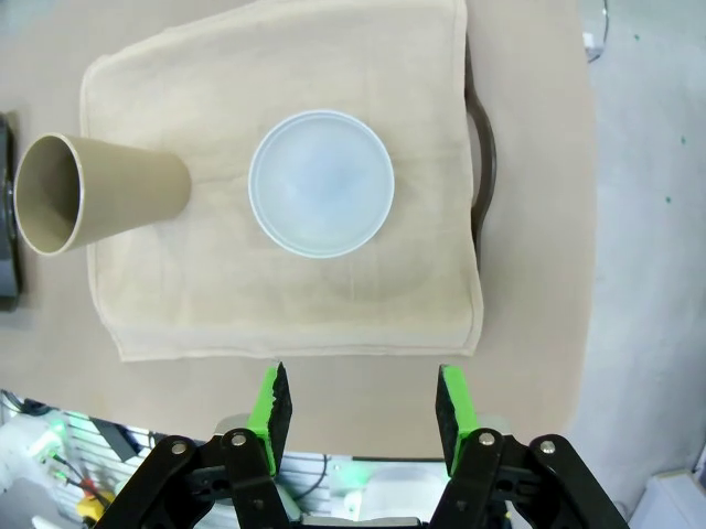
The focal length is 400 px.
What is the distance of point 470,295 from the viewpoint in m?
0.34

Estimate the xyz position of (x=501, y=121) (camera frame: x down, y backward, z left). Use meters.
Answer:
(-0.134, -0.324, -0.131)

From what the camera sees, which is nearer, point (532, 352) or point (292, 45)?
point (292, 45)

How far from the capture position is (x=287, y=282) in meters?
0.36

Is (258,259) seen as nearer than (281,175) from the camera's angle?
No

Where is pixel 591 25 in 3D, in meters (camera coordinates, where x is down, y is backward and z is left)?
(-0.841, -1.008, -0.810)

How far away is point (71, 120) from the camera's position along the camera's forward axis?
1.218 ft

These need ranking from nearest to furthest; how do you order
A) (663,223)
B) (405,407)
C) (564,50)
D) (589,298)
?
(564,50)
(589,298)
(405,407)
(663,223)

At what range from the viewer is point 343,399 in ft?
1.30

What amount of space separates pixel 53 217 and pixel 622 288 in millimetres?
1504

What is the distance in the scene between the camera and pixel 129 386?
0.43 metres

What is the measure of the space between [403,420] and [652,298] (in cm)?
129.6

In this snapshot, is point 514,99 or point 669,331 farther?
point 669,331

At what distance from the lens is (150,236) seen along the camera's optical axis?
377mm

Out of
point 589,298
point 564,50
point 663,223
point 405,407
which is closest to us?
point 564,50

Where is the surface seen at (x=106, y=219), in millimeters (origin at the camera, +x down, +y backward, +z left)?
(-37, -243, 174)

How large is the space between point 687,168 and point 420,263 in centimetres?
140.3

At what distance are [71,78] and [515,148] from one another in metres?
0.51

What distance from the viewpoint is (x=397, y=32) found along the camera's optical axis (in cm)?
30.7

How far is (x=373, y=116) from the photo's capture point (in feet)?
1.08

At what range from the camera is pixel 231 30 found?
1.045 feet

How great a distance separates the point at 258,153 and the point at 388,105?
12.0 centimetres

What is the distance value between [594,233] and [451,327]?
166 millimetres
